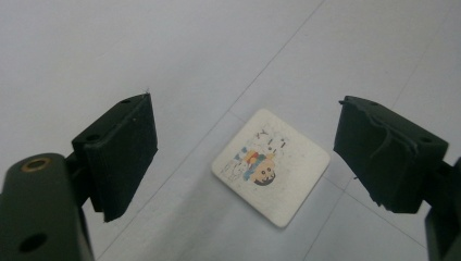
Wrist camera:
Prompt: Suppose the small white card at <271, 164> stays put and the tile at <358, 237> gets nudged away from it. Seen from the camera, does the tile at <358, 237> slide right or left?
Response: Right.

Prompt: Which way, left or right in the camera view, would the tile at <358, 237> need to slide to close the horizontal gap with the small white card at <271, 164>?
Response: Left.

